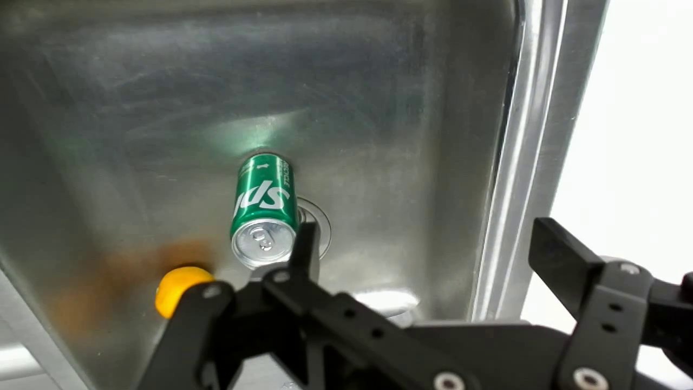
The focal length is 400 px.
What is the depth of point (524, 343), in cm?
8.7
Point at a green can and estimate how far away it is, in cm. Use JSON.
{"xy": [266, 212], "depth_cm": 31.9}
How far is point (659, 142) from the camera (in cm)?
45.6
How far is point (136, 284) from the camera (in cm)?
44.0
